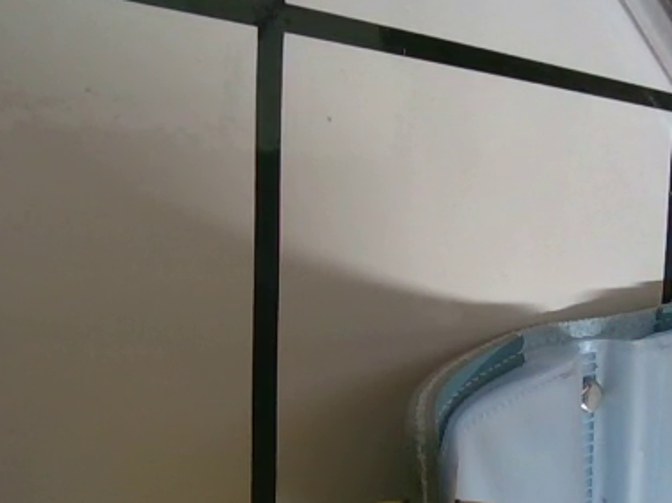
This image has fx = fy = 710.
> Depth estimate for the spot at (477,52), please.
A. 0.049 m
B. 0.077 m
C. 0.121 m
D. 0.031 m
C
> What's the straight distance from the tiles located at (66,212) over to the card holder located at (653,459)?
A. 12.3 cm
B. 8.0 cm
A
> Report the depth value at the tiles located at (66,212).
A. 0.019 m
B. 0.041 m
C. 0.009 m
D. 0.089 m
D
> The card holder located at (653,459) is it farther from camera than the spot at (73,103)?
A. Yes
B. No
A
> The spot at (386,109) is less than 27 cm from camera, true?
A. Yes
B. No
A
